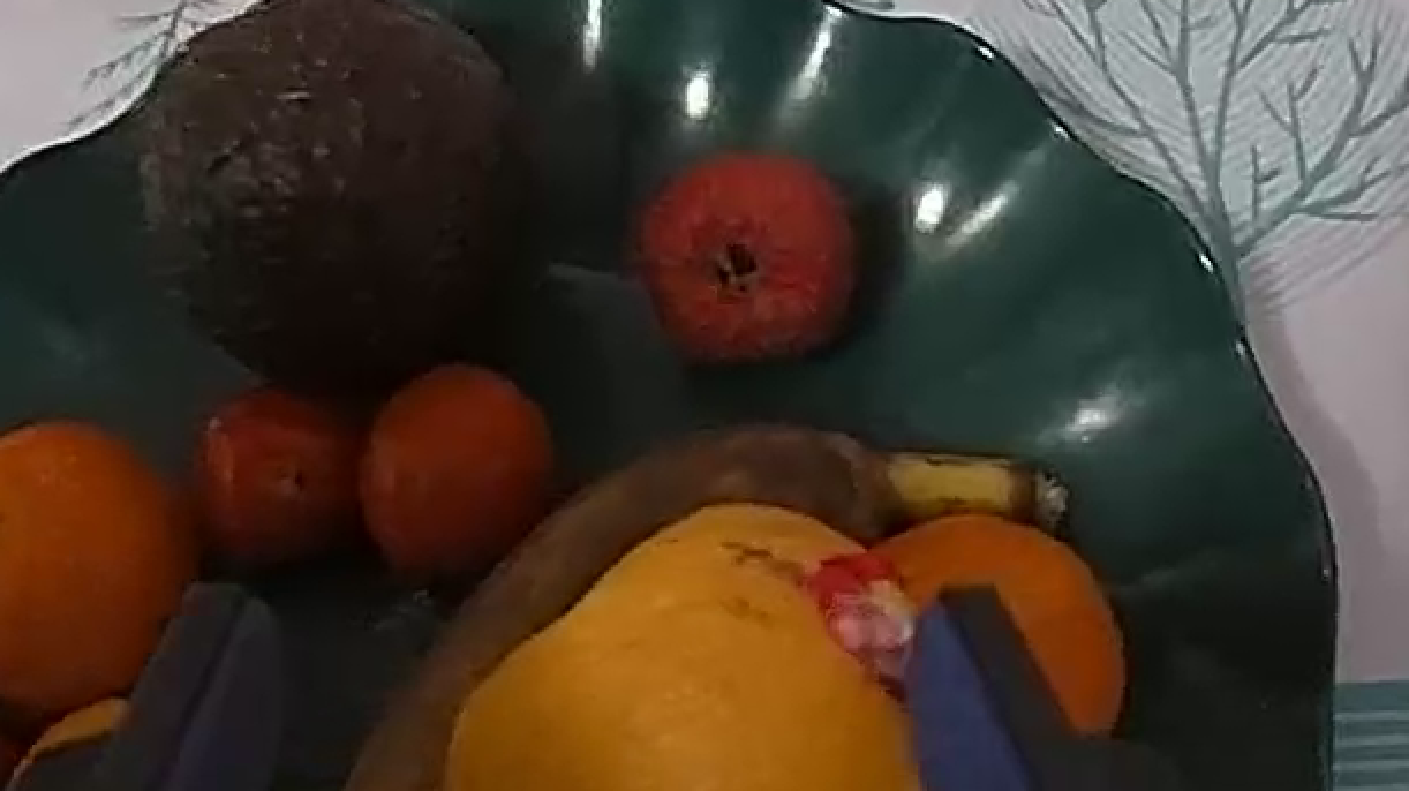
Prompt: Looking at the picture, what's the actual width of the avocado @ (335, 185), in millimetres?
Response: About 58 mm

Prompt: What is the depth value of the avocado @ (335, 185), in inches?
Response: About 7.6 in

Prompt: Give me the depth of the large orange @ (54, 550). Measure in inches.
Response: About 7.5 in

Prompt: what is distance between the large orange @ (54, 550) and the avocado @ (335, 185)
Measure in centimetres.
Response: About 6.7 cm

